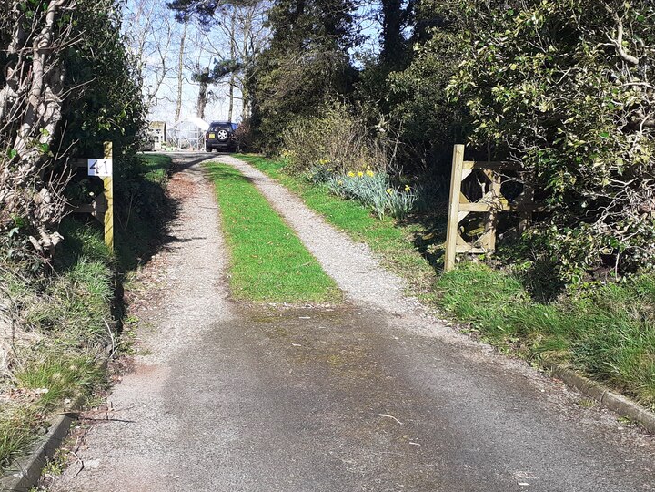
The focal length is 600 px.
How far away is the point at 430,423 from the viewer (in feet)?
15.4

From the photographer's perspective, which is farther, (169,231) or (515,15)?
(169,231)

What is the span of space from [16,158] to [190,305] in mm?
2779

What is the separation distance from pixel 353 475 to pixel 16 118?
4.91 meters

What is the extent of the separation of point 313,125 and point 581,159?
53.4ft

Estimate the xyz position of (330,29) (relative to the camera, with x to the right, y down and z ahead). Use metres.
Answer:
(0.09, -7.90, 22.19)

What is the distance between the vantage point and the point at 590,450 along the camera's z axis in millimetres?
4412

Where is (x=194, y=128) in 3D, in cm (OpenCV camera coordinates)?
(-1103, -975, 4922)

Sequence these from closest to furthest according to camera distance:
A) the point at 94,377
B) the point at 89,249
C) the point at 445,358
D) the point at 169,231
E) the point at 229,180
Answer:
the point at 94,377
the point at 445,358
the point at 89,249
the point at 169,231
the point at 229,180

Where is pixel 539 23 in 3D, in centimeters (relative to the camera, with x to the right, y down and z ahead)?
(237, -250, 704)

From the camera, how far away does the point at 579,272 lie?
254 inches

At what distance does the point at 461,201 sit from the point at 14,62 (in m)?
6.05

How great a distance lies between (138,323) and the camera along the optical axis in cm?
695

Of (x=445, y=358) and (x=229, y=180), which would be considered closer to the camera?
(x=445, y=358)

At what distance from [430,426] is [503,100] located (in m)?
4.20

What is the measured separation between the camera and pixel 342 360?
5.94m

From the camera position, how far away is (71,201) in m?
8.46

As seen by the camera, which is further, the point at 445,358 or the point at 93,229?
the point at 93,229

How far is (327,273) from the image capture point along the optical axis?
31.2 ft

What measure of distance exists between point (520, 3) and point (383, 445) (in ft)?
19.7

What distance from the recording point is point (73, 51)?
7019 millimetres

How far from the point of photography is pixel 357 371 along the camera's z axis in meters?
5.69

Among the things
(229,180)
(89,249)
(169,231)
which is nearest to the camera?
(89,249)
